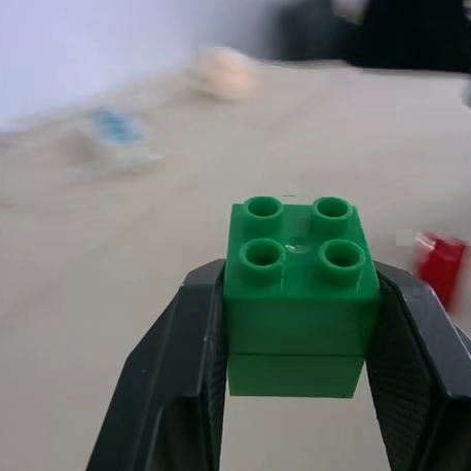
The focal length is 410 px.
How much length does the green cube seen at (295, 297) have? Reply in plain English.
A ruler laid along the green cube seen at (295, 297) would read about 4.7 cm.
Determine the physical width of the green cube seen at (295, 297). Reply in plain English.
A gripper closing on the green cube seen at (295, 297) needs an opening of about 3.0 cm.
